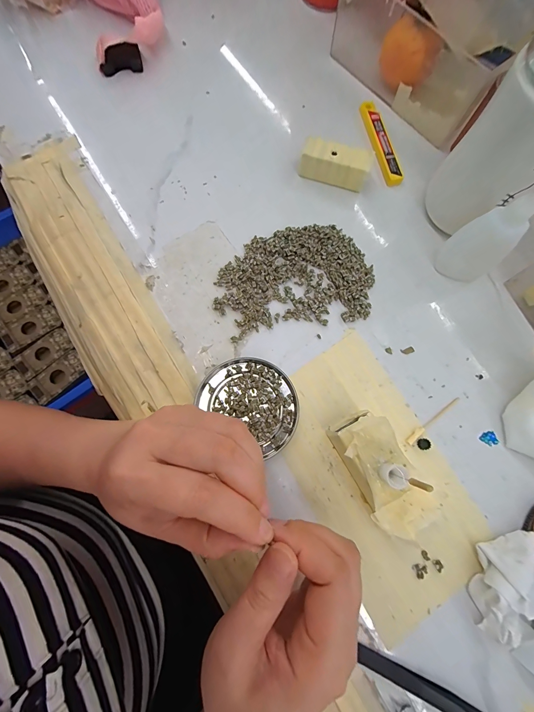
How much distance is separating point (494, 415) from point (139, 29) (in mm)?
506

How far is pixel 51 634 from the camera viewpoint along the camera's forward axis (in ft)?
0.605

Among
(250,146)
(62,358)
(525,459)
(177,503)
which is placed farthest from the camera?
(62,358)

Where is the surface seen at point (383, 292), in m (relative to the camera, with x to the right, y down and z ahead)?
(0.106, -0.058, 0.277)

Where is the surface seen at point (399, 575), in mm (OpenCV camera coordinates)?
(96, 158, 219)

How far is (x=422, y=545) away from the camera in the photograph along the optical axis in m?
0.225

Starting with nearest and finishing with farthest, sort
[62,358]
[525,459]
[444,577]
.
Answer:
[444,577], [525,459], [62,358]

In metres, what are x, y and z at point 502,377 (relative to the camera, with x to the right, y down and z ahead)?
(0.201, 0.018, 0.259)

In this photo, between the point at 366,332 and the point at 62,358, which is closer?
the point at 366,332

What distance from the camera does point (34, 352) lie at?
524 mm

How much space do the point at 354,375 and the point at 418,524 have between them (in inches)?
4.44

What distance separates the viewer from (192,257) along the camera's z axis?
27.8 centimetres

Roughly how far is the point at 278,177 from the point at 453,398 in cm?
26.6

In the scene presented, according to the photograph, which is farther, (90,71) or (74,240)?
(90,71)

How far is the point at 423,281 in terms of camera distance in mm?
283

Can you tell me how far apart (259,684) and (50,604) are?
0.142m

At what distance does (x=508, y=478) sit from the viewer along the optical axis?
0.790 ft

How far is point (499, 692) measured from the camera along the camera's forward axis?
20.4 cm

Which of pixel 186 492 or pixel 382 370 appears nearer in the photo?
pixel 186 492

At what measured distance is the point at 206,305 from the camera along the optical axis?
26.7 centimetres

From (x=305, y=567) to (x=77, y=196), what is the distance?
349mm

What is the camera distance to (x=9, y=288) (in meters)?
0.551

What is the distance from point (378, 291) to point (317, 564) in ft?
0.719
